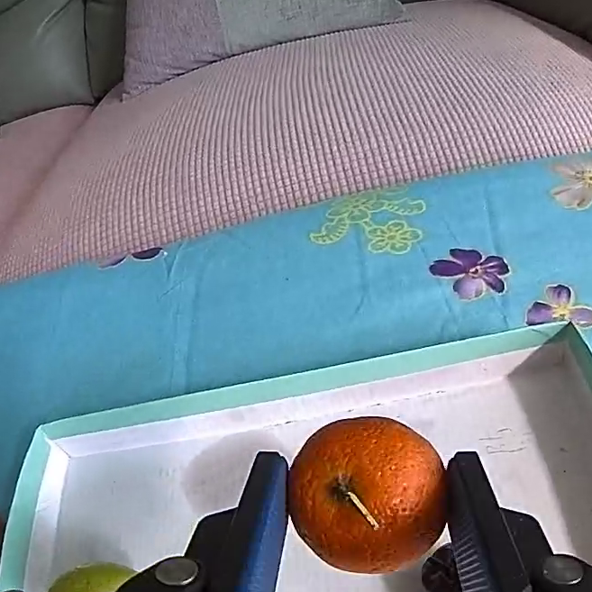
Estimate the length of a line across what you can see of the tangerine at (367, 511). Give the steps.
Actual span ≈ 3.3 cm
Opposite edges: (367, 417), (367, 572)
Span in the image = 572 - 417 = 155 px
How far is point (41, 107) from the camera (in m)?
0.831
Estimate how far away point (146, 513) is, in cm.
25.4
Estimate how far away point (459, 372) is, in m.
0.269
